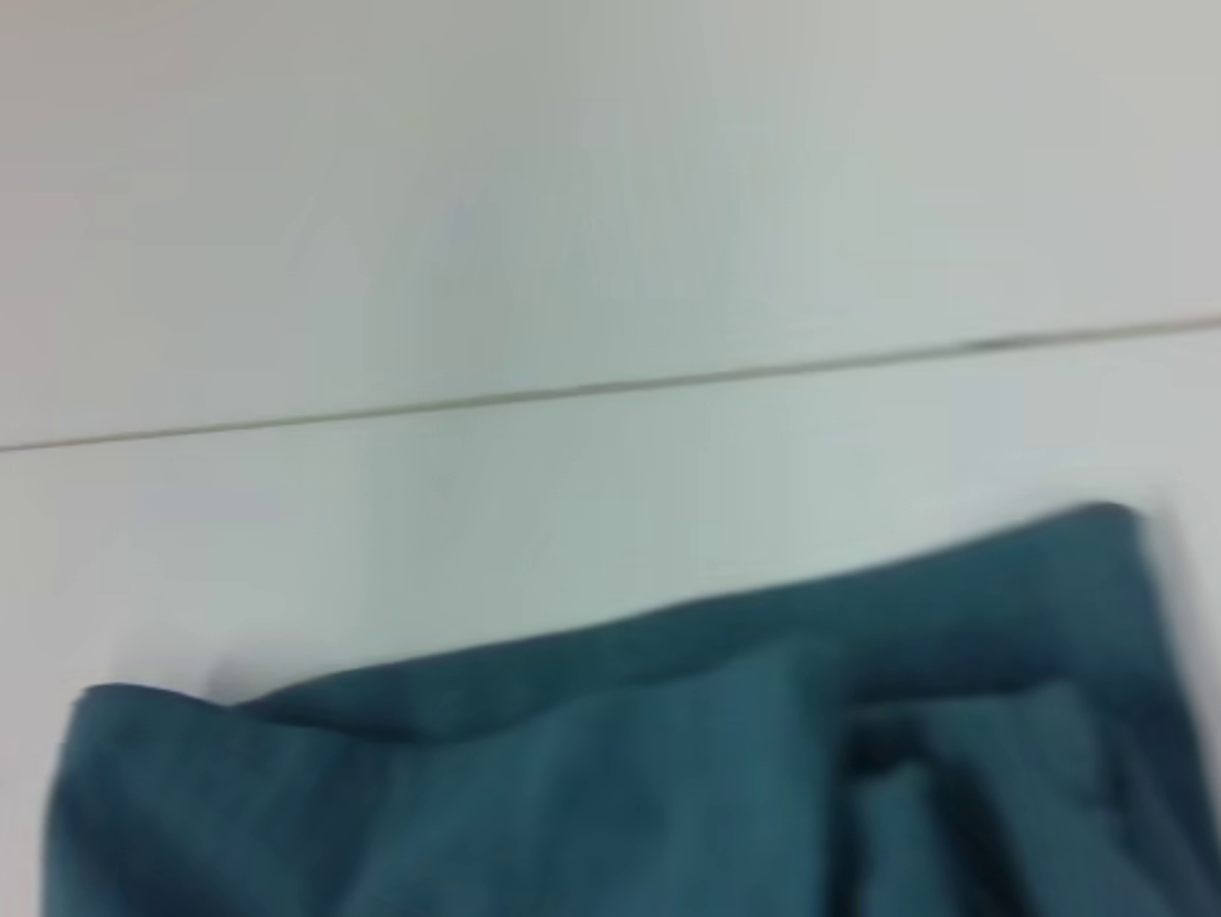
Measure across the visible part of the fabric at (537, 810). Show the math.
Physical size ≈ 27.0 cm
Edges: (52, 810), (1210, 810)
Size in pixels = 1210 − 52 = 1158 px
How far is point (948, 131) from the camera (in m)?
0.374
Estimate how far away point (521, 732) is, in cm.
33.9
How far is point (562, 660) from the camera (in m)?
0.355
